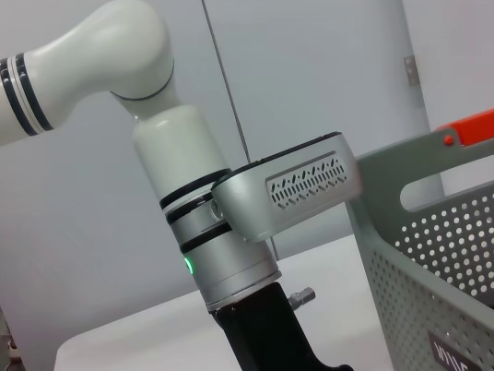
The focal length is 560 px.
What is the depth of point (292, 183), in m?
0.37
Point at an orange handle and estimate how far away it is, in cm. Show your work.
Pixel: (476, 128)
Opposite edges: (469, 116), (478, 141)
Size in pixels = sqrt((478 - 469)^2 + (141 - 116)^2) = 27 px
Real size: about 2.4 cm
Depth = focal length * real size / size in pixels = 560 * 2.4 / 27 = 49.8 cm
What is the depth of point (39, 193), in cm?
81.0
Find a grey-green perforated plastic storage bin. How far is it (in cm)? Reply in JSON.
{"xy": [431, 257], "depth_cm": 51.2}
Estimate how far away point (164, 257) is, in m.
0.84
